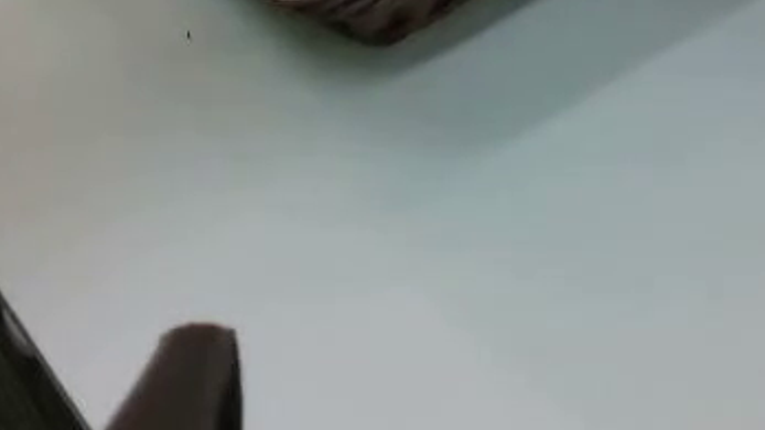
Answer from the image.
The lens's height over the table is 38.9 cm.
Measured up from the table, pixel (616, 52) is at 0.0 cm.
